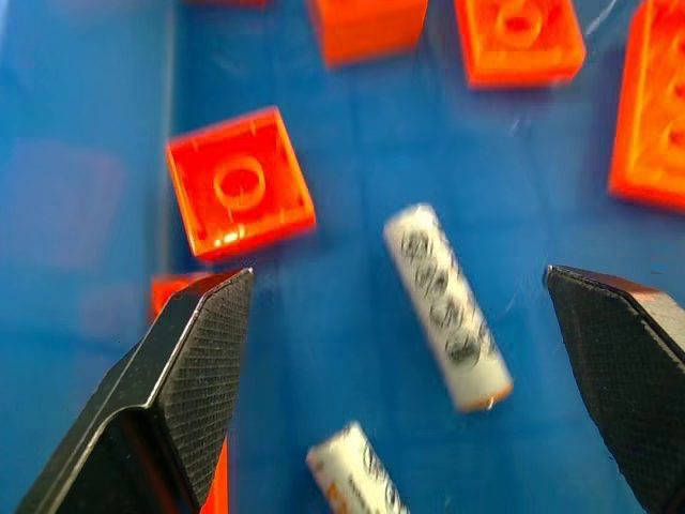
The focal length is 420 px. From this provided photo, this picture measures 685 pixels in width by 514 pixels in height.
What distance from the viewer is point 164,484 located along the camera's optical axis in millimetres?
63

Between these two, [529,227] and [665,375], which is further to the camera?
[529,227]

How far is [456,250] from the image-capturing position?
0.125 m

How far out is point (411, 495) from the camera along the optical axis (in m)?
0.110

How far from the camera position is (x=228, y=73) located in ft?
0.448

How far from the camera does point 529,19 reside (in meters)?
0.125

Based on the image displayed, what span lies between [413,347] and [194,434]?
0.068 meters

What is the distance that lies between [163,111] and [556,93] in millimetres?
124

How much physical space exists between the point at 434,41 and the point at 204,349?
0.123m

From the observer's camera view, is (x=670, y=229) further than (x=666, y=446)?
Yes

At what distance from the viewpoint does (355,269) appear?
0.405ft

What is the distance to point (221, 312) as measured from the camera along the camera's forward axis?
8.1 centimetres

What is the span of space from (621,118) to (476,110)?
0.042 metres

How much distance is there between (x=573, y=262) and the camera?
0.121 m

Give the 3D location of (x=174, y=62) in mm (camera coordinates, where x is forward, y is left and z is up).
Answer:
(135, 52, 63)

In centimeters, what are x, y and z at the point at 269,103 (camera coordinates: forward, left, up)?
(13.5, 2.2, 4.9)

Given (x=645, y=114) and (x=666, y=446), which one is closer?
(x=666, y=446)

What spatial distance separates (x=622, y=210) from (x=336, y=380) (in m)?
0.098

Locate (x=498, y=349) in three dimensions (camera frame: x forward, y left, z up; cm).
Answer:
(11.7, -4.5, -2.6)

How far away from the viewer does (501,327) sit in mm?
118
